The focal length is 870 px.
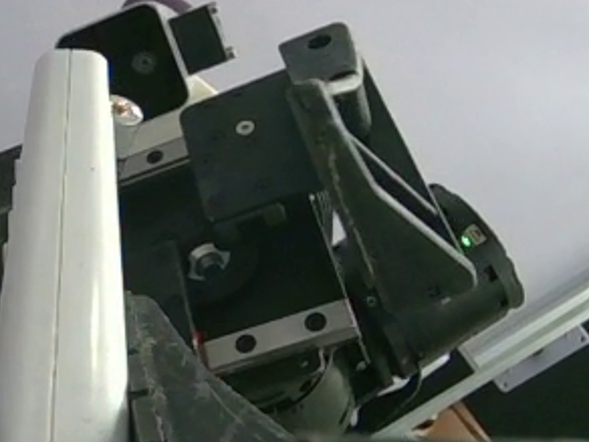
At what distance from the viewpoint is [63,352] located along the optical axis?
0.331 feet

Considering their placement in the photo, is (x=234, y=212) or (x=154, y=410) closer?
(x=154, y=410)

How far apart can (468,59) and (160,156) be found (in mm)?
645

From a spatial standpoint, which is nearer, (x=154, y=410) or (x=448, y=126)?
(x=154, y=410)

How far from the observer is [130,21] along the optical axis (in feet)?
1.030

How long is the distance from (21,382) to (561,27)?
2.906ft

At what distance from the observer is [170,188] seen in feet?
0.955

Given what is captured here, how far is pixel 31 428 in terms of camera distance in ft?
0.296

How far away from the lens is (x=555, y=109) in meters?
0.932

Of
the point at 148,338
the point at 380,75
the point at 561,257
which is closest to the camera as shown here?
the point at 148,338

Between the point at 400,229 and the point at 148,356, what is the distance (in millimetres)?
115

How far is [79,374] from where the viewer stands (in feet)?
0.323

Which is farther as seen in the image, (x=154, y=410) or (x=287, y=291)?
(x=287, y=291)

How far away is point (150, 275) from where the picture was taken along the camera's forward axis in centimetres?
26.3

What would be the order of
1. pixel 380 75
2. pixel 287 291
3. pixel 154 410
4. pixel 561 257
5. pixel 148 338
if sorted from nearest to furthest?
pixel 154 410 < pixel 148 338 < pixel 287 291 < pixel 380 75 < pixel 561 257

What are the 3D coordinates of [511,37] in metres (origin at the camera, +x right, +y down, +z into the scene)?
(0.198, -0.176, 0.901)

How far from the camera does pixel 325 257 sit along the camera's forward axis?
0.267 m

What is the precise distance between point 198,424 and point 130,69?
24.6 centimetres

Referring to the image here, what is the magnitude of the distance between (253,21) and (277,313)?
60.6 centimetres

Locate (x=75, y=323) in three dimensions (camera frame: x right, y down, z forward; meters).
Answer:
(-0.027, 0.013, 0.105)

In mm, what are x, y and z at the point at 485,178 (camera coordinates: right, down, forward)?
(179, -42, 926)

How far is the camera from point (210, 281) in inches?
10.58
